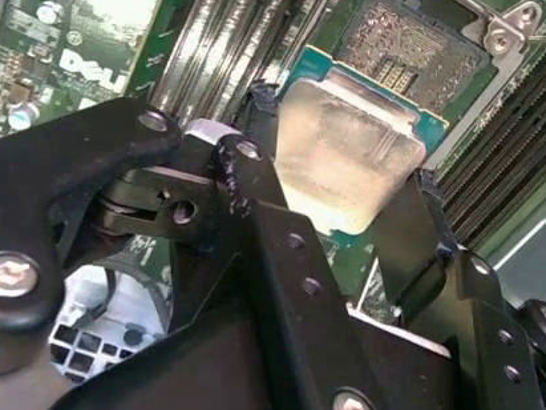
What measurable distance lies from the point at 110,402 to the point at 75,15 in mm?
168

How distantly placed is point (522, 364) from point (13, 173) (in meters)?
0.087

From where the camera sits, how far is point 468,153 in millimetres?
212

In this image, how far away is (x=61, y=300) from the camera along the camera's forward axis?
0.065m

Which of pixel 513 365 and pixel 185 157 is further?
pixel 185 157

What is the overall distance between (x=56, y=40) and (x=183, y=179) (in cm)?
12.4

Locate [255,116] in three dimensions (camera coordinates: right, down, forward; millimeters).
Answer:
(-4, -22, 132)

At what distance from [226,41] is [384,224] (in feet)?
0.294

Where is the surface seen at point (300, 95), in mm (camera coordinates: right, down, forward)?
(7, -28, 135)

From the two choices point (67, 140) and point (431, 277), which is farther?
point (431, 277)

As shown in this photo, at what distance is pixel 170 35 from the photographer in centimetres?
17.9

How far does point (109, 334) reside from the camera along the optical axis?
305mm

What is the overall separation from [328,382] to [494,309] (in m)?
0.051

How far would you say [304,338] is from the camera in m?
0.069

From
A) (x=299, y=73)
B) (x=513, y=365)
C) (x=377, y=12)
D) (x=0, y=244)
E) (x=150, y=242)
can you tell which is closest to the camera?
(x=0, y=244)

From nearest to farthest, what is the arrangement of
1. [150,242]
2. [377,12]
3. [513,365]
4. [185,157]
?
[513,365], [185,157], [377,12], [150,242]

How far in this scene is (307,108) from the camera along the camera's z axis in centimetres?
13.7

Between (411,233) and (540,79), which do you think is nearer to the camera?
(411,233)

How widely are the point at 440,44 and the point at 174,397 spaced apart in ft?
0.534

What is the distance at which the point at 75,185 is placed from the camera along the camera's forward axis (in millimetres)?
83

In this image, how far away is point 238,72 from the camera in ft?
0.647

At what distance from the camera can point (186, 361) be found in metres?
0.067

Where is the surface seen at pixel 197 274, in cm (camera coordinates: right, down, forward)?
(-1.5, 1.4, 10.6)
